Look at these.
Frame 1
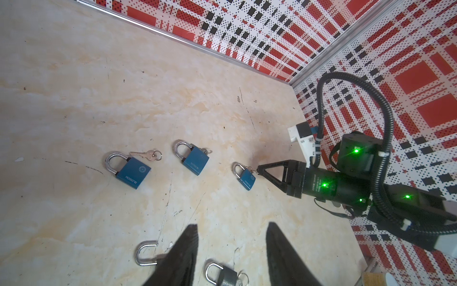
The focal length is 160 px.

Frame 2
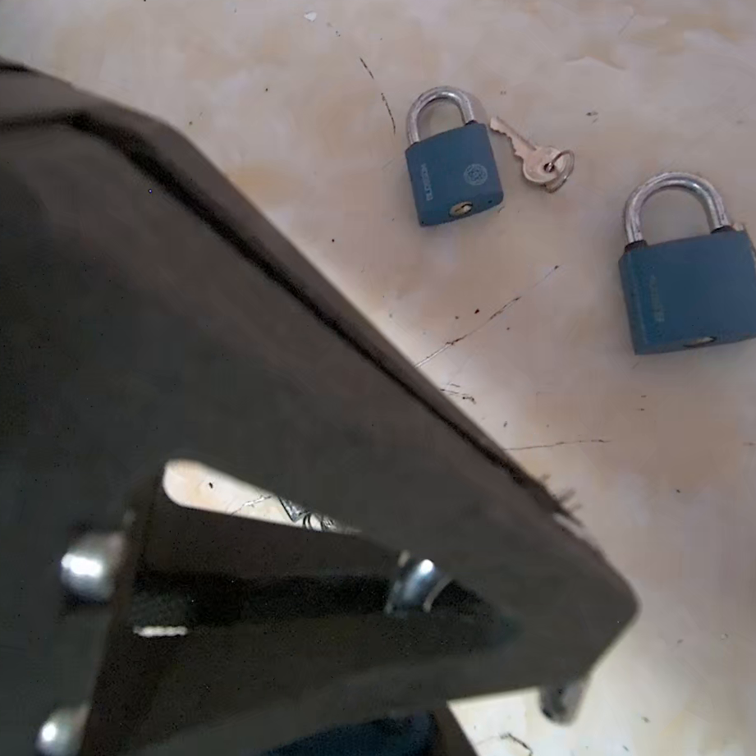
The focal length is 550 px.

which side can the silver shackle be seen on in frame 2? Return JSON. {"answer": "right"}
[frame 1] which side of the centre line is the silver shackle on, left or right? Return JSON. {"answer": "left"}
